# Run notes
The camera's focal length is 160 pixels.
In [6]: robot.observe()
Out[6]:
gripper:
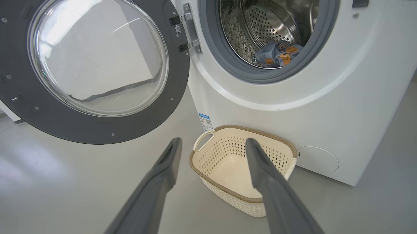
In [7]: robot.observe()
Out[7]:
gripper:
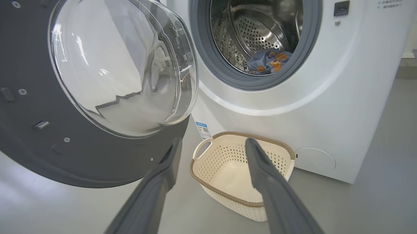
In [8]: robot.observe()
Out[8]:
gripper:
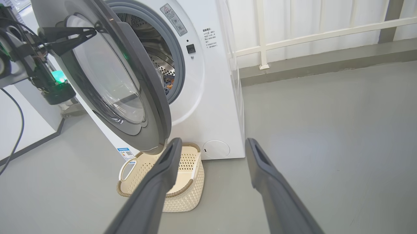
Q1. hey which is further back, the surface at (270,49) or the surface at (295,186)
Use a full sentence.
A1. For the surface at (270,49) versus the surface at (295,186), the deeper object is the surface at (270,49).

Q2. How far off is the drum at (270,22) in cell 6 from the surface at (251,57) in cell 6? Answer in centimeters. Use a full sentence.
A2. The real-world distance between the surface at (251,57) in cell 6 and the drum at (270,22) in cell 6 is approximately 14.6 cm.

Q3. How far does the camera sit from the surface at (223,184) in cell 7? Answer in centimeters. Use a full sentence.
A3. Looking through the camera, the surface at (223,184) in cell 7 is about 53.4 cm away.

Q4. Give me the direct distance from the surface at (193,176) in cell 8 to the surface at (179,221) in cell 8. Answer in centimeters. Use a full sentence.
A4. The estimated distance from the surface at (179,221) in cell 8 to the surface at (193,176) in cell 8 is 16.4 cm.

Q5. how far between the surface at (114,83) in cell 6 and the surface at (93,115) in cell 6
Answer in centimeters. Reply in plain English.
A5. Straight-line distance, the surface at (114,83) in cell 6 to the surface at (93,115) in cell 6: 9.7 cm.

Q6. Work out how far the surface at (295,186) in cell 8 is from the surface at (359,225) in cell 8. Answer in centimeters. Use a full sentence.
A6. Going straight from the surface at (295,186) in cell 8 to the surface at (359,225) in cell 8 covers 15.6 cm.

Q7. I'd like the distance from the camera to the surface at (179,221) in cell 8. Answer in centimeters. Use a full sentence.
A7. The surface at (179,221) in cell 8 appears at a camera distance of 47.5 cm.

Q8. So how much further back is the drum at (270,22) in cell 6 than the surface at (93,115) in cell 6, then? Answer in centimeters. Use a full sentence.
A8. Seen from the camera, the drum at (270,22) in cell 6 lies further off than the surface at (93,115) in cell 6 by about 19.3 cm.

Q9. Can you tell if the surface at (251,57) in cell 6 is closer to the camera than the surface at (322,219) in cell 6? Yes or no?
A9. No

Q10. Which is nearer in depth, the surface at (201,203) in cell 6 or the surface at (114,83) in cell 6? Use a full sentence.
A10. When the surface at (201,203) in cell 6 and the surface at (114,83) in cell 6 are compared by distance to the camera, the closer is the surface at (114,83) in cell 6.

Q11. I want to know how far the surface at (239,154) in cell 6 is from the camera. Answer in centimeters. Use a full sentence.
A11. The estimated depth of the surface at (239,154) in cell 6 from the camera is 56.3 cm.

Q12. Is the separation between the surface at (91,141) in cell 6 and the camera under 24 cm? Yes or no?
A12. No

